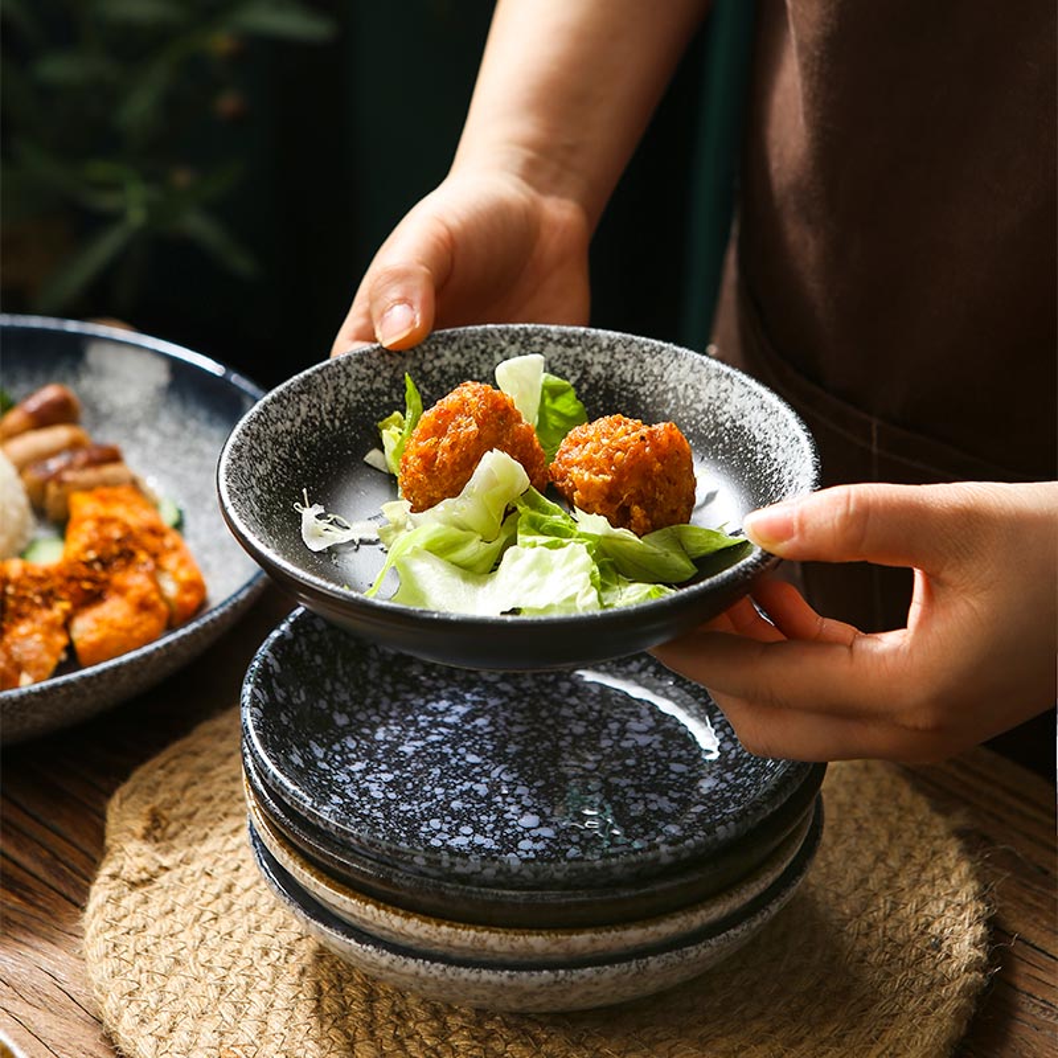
open gripper how much for the fried croquette @ (627,472), in centimetres?
=> About 4.6 centimetres, judging by the image.
Quick check: how far is the fried croquette @ (627,472) from the speckled ceramic bowl @ (605,382), in centimetres?
=> Approximately 8.5 centimetres.
Need the speckled ceramic bowl @ (605,382)'s length. Measure in centimetres.
=> close to 20.1 centimetres
Which is further off, the speckled ceramic bowl @ (605,382) or the grilled sausage @ (62,464)?
=> The farther one is the grilled sausage.
